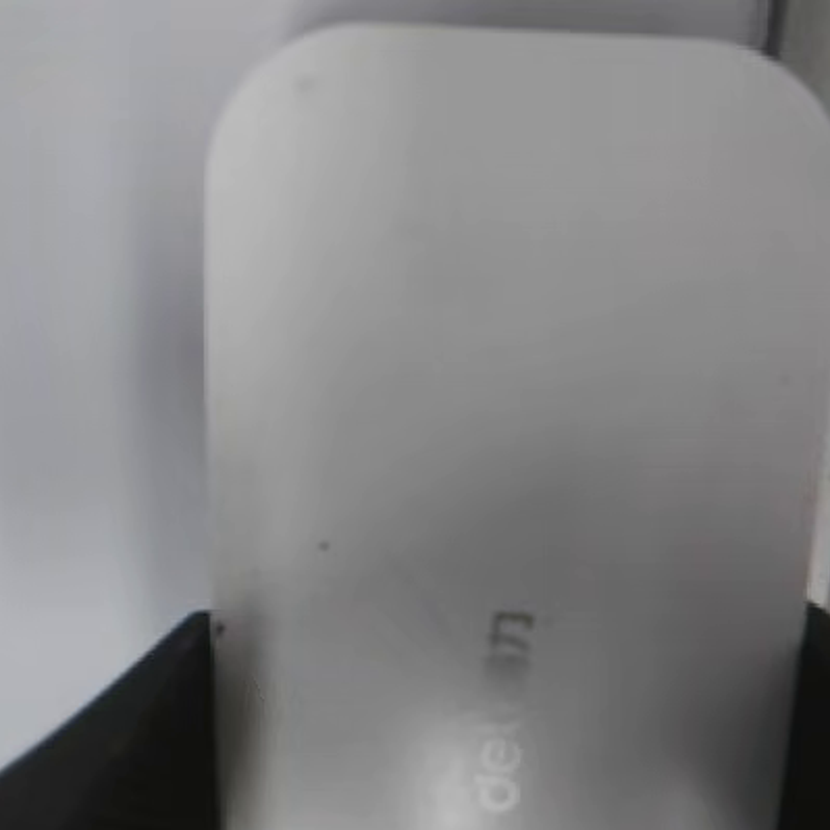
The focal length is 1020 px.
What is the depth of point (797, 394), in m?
0.098
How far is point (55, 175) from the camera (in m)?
0.130
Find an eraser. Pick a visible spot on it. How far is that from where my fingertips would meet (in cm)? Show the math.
Where the fingertips would meet: pixel (498, 675), depth ≈ 12.1 cm
Eraser: pixel (516, 419), depth ≈ 9.7 cm
Forward = object depth - fingertip depth = 9.7 - 12.1 = -2.4 cm
Right of the fingertips ≈ 0.2 cm
Down from the fingertips ≈ -2.9 cm
Distance = sqrt(forward^2 + right^2 + down^2) = sqrt((-2.4)^2 + 0.2^2 + (-2.9)^2) = 3.8 cm
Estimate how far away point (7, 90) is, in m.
0.127
